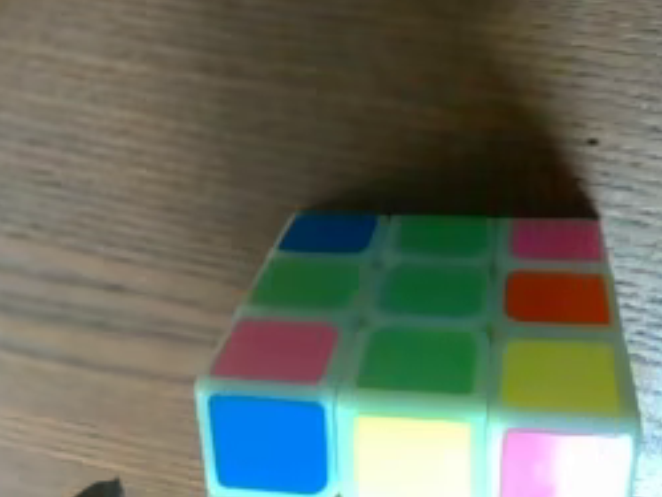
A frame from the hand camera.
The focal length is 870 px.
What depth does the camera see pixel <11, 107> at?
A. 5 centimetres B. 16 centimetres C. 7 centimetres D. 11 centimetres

B.

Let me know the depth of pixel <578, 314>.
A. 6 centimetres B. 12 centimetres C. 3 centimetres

B.

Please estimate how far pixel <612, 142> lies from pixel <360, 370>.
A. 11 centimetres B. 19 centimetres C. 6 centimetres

C.

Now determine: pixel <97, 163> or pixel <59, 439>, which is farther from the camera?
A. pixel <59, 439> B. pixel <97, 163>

A.

